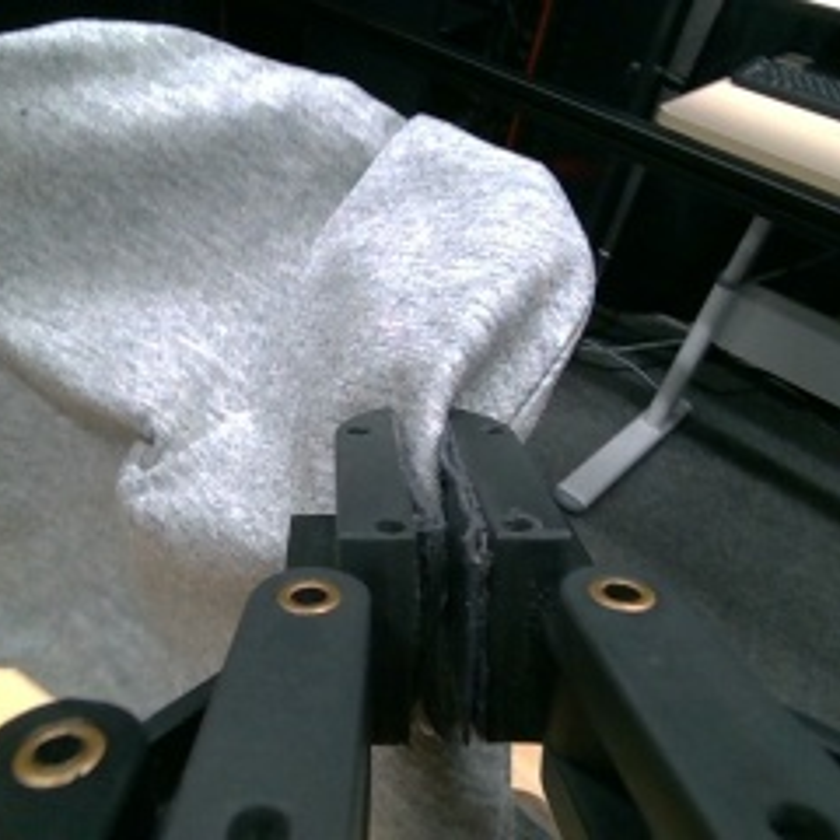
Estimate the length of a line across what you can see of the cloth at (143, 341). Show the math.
True size ~ 16.1 cm
Opposite edges: (14, 661), (258, 58)
Size in pixels = sqrt((258 - 14)**2 + (661 - 58)**2) = 650 px
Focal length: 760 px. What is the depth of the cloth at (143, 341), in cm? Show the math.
Distance from the camera = focal length * true size / size in pixels = 760 * 16.1 / 650 = 18.8 cm
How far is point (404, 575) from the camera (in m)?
0.076
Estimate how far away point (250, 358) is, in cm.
16.4
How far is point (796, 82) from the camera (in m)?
1.104
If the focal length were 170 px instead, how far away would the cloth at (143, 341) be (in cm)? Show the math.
Distance from the camera = focal length * true size / size in pixels = 170 * 16.1 / 650 = 4.2 cm
